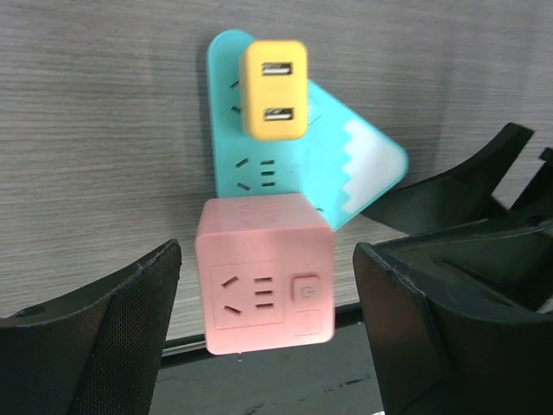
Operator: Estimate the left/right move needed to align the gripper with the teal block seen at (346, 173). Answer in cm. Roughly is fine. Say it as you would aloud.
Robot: right four centimetres
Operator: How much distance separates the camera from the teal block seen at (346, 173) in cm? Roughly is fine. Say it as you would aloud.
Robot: twenty centimetres
